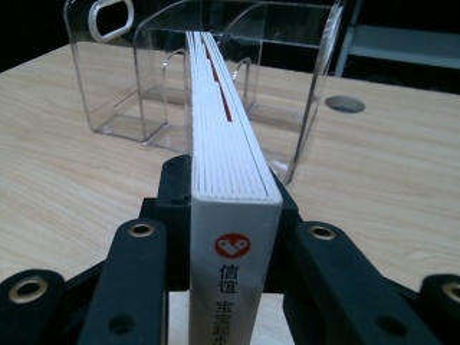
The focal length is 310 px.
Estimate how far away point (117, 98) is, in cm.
40.2
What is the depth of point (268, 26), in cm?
35.0
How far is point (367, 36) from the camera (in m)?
1.561
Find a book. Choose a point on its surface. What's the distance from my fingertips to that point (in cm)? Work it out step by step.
Where the fingertips would meet: pixel (212, 190), depth ≈ 11.2 cm
Book: pixel (227, 144), depth ≈ 8.4 cm
Forward = object depth − fingertip depth = 8.4 − 11.2 = -2.8 cm
Right of the fingertips ≈ 0.2 cm
Down from the fingertips ≈ -1.4 cm
Total distance = √(forward² + right² + down²) = √((-2.8)² + 0.2² + (-1.4)²) = 3.1 cm
